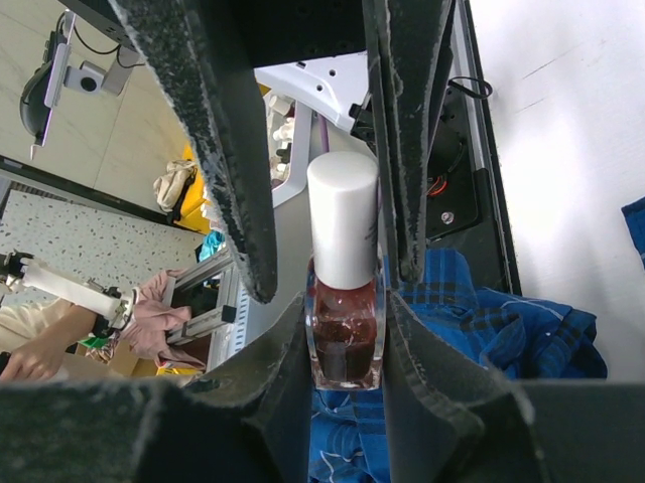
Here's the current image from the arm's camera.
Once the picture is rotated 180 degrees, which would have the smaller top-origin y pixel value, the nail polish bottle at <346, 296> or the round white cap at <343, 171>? The nail polish bottle.
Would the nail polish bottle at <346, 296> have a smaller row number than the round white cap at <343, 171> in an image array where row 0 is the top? No.
